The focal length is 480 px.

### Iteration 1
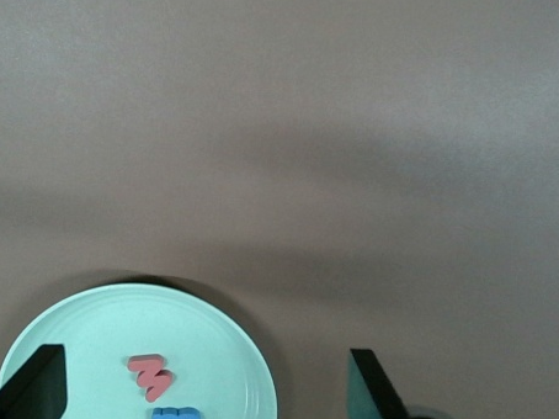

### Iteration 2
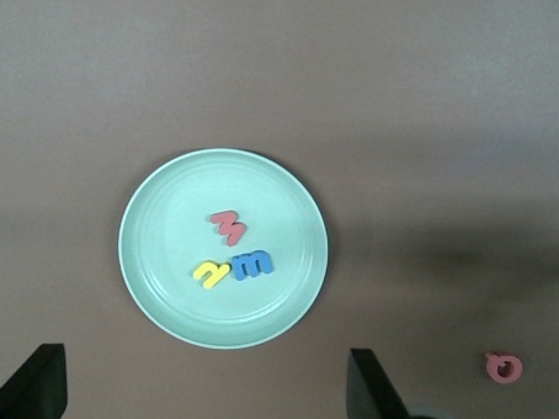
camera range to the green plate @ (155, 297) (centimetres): 48
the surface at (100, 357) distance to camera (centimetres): 50
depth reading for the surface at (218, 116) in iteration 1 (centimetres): 32
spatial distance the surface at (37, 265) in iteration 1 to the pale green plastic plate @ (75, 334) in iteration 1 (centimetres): 6
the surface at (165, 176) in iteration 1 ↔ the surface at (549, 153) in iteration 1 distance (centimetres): 28
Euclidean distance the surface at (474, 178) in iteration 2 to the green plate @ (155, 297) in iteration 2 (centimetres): 33
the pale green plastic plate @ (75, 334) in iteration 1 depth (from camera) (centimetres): 34
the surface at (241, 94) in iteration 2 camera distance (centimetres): 44
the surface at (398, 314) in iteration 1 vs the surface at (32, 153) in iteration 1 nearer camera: surface at (32, 153) in iteration 1
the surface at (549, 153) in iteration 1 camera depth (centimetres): 36
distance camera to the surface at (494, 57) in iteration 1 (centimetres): 34
